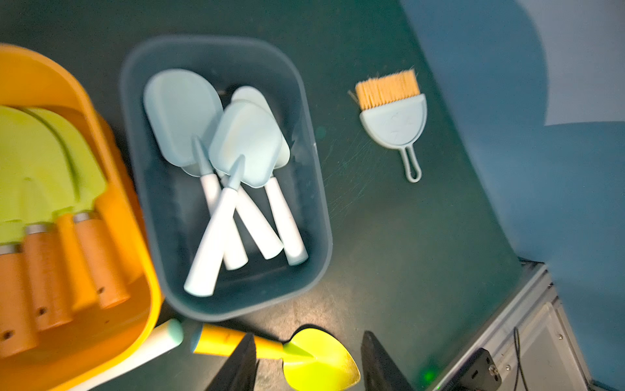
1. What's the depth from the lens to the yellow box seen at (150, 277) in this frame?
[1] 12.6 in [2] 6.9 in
2
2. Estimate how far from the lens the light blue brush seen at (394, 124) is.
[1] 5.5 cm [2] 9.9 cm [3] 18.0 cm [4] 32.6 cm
4
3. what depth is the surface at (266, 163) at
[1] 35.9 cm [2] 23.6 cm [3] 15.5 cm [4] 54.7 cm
2
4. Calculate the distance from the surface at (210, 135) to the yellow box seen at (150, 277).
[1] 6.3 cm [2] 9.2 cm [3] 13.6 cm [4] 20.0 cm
3
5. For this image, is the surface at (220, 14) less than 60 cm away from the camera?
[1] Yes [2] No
1
